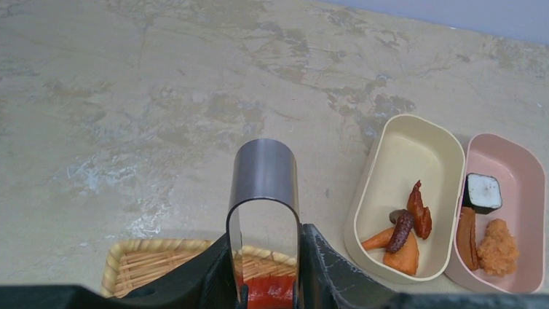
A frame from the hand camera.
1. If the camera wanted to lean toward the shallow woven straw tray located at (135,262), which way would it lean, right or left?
Left.
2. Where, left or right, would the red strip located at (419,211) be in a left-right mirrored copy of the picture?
Left.
